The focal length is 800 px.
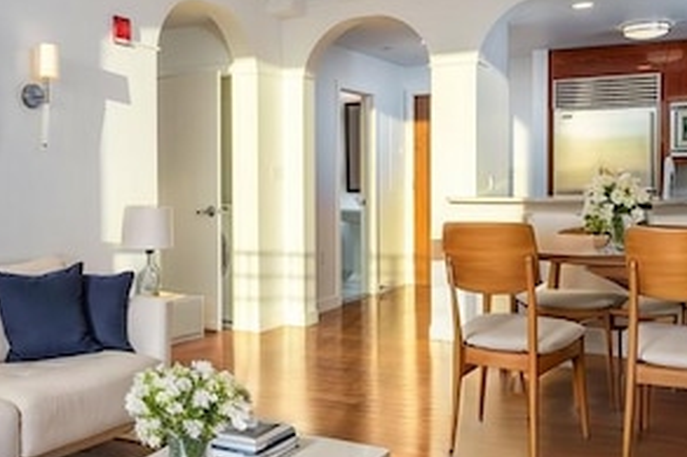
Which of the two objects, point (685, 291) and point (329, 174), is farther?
point (329, 174)

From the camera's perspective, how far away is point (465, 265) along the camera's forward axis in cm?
346

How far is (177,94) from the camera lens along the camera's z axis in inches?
251

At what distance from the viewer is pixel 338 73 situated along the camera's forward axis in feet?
24.1

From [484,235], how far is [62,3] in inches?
99.5

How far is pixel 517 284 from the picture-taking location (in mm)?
3373

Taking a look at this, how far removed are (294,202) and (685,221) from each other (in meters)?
2.77

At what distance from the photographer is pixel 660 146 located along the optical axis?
7593 mm

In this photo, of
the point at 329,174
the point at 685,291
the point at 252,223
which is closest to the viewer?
the point at 685,291

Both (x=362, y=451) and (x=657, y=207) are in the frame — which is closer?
(x=362, y=451)

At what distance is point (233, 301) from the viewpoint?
20.1 ft

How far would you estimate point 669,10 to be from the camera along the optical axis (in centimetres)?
662

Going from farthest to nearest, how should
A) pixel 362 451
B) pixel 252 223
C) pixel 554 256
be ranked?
1. pixel 252 223
2. pixel 554 256
3. pixel 362 451

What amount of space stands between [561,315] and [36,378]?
2.53 m

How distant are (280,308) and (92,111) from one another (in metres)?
2.47

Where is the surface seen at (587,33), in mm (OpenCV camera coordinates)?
(2271, -1832, 7527)

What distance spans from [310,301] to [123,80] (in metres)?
2.53

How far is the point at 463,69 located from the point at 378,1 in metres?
0.84

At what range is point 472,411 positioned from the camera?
402 cm

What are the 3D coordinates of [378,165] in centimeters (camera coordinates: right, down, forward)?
(35, -66, 817)

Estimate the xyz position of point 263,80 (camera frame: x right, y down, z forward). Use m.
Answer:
(-0.61, -1.12, 5.94)

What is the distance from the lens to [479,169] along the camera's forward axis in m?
5.69

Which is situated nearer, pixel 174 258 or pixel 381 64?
pixel 174 258
